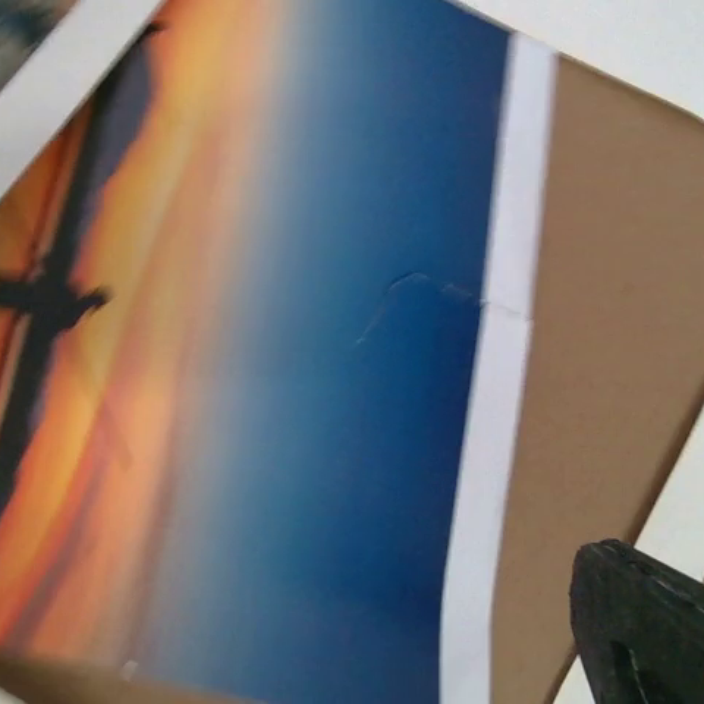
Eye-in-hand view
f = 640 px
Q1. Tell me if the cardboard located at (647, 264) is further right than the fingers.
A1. Yes

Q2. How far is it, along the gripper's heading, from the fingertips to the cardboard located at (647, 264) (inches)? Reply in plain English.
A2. About 6.3 inches.

